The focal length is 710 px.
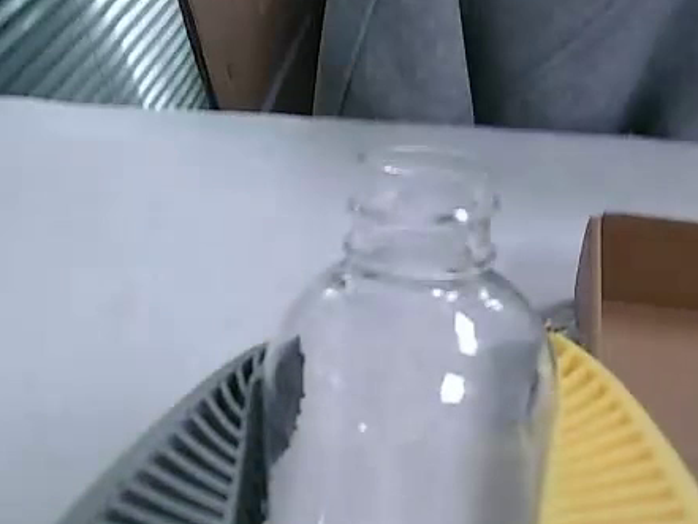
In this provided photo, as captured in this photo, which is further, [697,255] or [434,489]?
[697,255]

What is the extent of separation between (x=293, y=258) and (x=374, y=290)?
287 millimetres

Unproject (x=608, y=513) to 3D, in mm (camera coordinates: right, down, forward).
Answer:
(33, 32, 90)

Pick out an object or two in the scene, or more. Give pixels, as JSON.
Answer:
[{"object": "clear bottle", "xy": [417, 258]}]

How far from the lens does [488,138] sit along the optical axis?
46.5 cm

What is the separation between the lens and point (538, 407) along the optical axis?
0.348ft

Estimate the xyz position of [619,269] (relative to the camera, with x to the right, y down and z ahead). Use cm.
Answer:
(13.2, 0.4, 34.4)

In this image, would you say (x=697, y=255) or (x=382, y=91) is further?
(x=382, y=91)

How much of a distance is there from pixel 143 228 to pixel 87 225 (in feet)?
0.119

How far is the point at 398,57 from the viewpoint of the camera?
1.501ft

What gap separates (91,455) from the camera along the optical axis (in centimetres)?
32.3

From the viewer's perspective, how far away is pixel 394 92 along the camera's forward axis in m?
0.473

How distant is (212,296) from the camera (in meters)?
0.381

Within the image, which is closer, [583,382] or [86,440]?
[583,382]

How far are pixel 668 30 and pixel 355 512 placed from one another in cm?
38.3

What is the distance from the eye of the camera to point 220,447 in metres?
0.103

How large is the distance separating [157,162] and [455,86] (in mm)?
200

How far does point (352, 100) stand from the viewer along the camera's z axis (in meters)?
0.494
